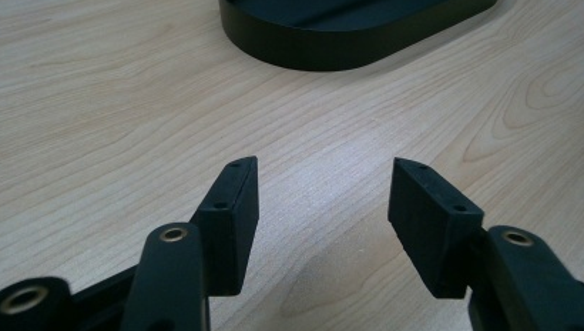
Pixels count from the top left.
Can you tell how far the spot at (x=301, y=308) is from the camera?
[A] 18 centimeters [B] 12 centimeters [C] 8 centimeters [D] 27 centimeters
B
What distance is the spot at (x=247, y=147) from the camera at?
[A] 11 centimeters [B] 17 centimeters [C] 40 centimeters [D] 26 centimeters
B
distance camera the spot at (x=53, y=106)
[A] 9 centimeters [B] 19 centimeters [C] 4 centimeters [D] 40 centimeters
B
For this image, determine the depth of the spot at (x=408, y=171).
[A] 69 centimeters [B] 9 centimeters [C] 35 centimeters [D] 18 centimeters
B
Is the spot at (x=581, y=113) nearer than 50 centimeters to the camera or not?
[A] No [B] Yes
B
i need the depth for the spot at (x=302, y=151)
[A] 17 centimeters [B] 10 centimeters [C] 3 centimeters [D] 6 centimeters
A
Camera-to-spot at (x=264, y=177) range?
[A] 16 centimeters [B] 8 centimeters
A
